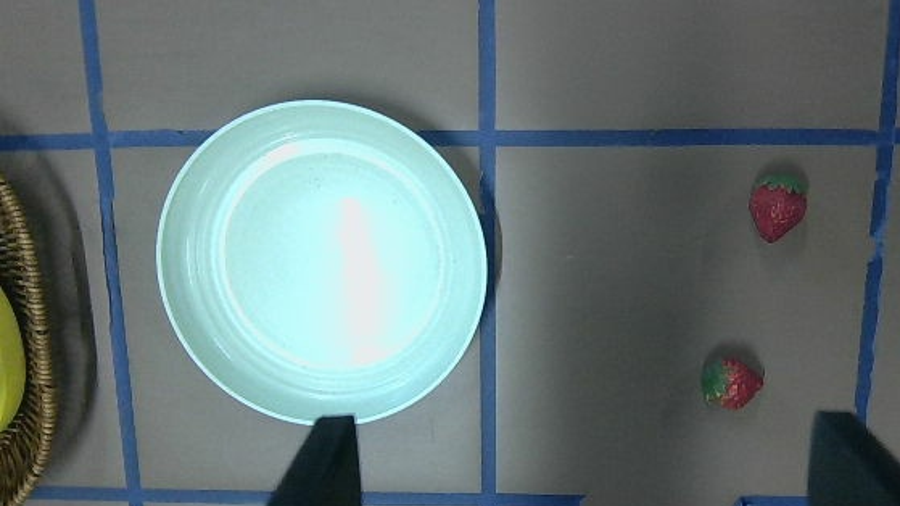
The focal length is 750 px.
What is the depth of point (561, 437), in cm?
49.0
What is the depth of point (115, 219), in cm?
47.1
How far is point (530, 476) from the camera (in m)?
0.496
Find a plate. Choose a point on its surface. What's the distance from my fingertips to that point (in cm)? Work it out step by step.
Where the fingertips would meet: pixel (582, 438), depth ≈ 15.9 cm
Plate: pixel (322, 258), depth ≈ 46.6 cm
Forward = object depth − fingertip depth = 46.6 − 15.9 = 30.7 cm
Right of the fingertips ≈ -13.8 cm
Down from the fingertips ≈ -3.6 cm
Straight-line distance = √(forward² + right² + down²) = √(30.7² + (-13.8)² + (-3.6)²) = 33.9 cm
